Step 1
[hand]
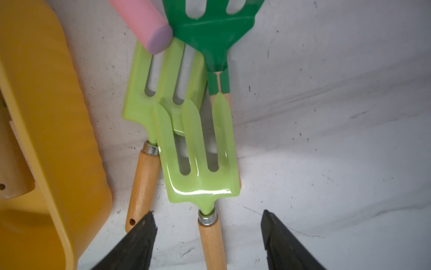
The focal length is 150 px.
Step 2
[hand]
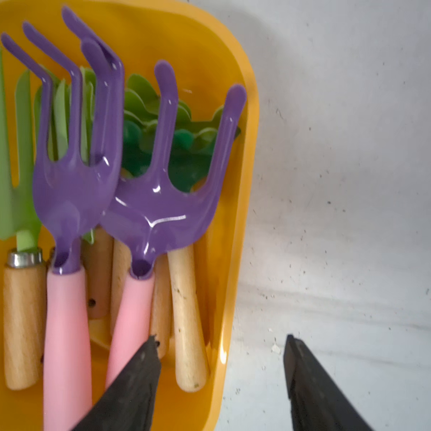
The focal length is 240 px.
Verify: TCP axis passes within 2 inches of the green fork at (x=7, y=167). no
